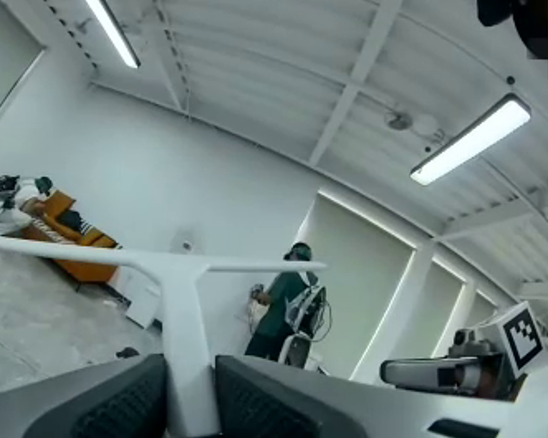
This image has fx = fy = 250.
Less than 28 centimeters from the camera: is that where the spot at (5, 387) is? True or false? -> False.
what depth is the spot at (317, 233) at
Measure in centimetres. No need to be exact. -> 357 centimeters.
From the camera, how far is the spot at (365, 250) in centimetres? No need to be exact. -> 363 centimeters.
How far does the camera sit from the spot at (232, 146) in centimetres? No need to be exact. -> 363 centimeters.
